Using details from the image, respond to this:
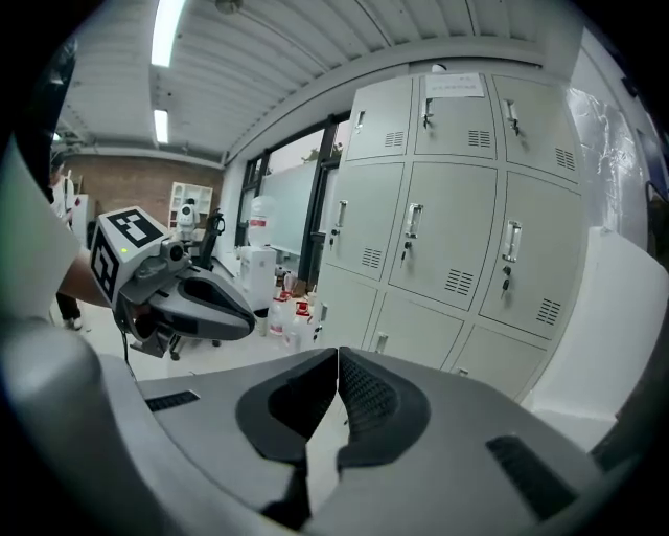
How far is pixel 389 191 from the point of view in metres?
0.498

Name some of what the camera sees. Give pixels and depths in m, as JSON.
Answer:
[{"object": "lockers", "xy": [460, 242], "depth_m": 0.376}]

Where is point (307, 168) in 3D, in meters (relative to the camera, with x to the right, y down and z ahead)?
(-0.379, -1.316, 1.937)

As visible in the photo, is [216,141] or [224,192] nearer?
[216,141]

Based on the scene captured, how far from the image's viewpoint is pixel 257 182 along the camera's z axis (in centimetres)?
279.7

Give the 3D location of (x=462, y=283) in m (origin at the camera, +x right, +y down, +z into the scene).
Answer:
(0.356, 0.050, 0.377)

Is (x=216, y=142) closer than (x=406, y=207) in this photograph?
No

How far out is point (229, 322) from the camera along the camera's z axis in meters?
0.132

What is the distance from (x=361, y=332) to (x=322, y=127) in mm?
2433

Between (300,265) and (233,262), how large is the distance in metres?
2.171

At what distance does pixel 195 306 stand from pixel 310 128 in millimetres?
2687

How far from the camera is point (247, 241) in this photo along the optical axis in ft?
10.867

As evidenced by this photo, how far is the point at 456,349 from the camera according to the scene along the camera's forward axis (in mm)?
384

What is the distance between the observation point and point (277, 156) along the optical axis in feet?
8.262

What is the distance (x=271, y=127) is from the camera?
197.7 centimetres

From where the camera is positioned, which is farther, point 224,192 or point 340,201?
point 224,192

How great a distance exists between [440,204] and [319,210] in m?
1.595

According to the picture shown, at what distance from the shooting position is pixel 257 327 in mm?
1533
